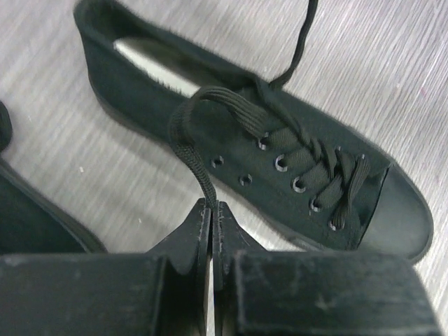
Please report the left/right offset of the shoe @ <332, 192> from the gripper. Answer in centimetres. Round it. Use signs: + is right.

7

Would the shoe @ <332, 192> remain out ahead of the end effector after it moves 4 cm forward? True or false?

False

